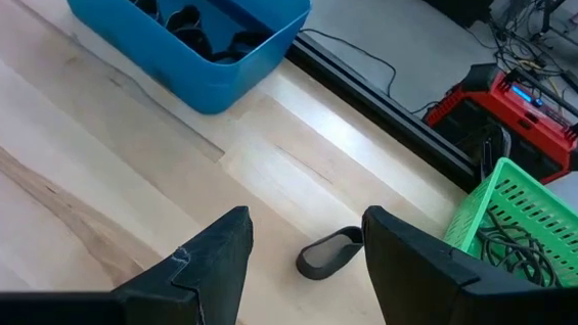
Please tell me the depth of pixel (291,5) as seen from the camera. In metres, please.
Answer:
Around 0.293 metres.
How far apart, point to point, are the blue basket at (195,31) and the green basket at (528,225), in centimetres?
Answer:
I'd say 32.1 centimetres.
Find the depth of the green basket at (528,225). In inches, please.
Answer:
About 11.2 inches from the camera.
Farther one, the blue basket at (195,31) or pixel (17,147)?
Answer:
It's the blue basket at (195,31).
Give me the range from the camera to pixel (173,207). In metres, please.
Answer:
It's roughly 0.227 metres from the lens.
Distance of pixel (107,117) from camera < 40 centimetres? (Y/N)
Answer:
Y
